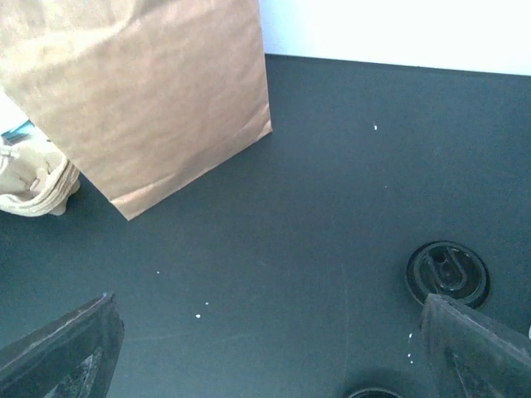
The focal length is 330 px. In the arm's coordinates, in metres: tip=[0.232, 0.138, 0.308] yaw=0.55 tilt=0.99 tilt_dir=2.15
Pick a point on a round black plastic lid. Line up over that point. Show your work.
Round black plastic lid: at (446, 269)
Going straight down, the gripper lands at: (281, 372)
Gap right in the image ≈ 0.186 m
Gap up in the image ≈ 0.099 m
Image right, in the arm's axes = (cos(yaw), sin(yaw)) = (cos(0.55), sin(0.55)) = (0.853, 0.523)
Image up, in the arm's axes = (-sin(yaw), cos(yaw)) = (-0.523, 0.853)
Move = gap right × image right + gap up × image up = 0.186 × (0.853, 0.523) + 0.099 × (-0.523, 0.853) = (0.107, 0.182) m
Goal = tip + move = (0.232, 0.138) + (0.107, 0.182) = (0.339, 0.320) m
Length of the move = √(0.107² + 0.182²) = 0.211 m
Lined up to begin with (within 0.02 m)? 0.211 ≥ 0.02, so no
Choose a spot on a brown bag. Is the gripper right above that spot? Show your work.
Brown bag: at (148, 89)
Going straight down, the gripper lands at: (281, 372)
Gap right in the image ≈ -0.126 m
Gap up in the image ≈ 0.240 m
Image right, in the arm's axes = (cos(yaw), sin(yaw)) = (cos(0.55), sin(0.55)) = (0.853, 0.523)
Image up, in the arm's axes = (-sin(yaw), cos(yaw)) = (-0.523, 0.853)
Move = gap right × image right + gap up × image up = -0.126 × (0.853, 0.523) + 0.240 × (-0.523, 0.853) = (-0.233, 0.139) m
Goal = tip + move = (0.232, 0.138) + (-0.233, 0.139) = (-0.001, 0.277) m
Length of the move = √((-0.233)² + 0.139²) = 0.271 m
Lined up (within 0.02 m)? 0.271 ≥ 0.02, so no
